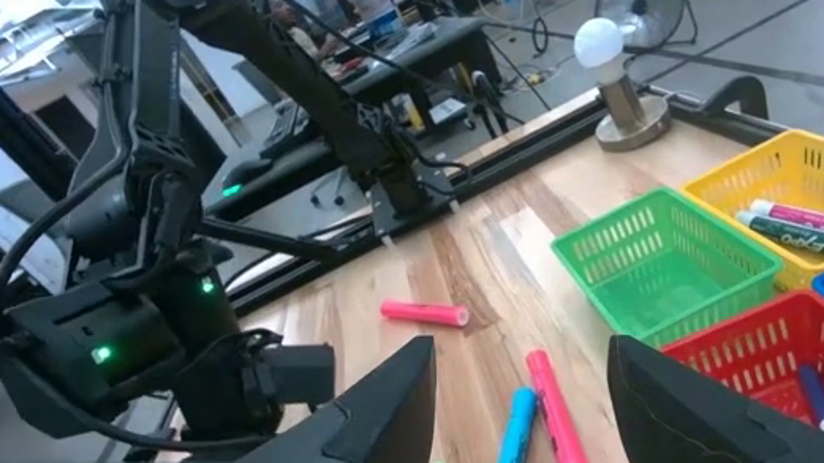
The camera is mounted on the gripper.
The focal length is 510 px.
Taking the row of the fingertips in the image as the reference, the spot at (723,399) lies below it.
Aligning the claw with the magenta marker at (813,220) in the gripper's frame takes 248 millimeters right and 49 millimeters down.
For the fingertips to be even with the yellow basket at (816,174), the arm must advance 322 millimeters.
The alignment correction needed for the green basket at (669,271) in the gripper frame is 159 millimeters right and 105 millimeters down.
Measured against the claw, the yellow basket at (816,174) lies right.
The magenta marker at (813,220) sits 387 millimeters from the camera.
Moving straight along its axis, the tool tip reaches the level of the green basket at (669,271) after 317 millimeters.
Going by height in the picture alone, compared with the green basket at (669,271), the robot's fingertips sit lower.
